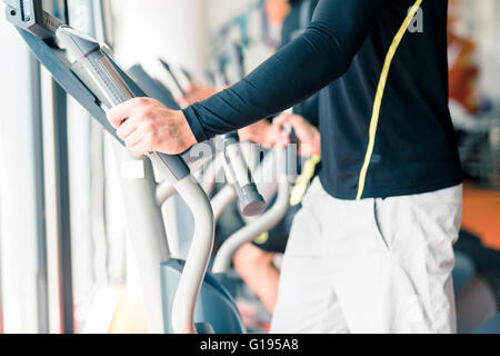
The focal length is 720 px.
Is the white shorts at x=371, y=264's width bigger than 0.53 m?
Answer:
no
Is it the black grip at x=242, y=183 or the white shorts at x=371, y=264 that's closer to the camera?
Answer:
the black grip
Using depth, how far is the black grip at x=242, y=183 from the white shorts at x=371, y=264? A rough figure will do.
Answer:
33 cm
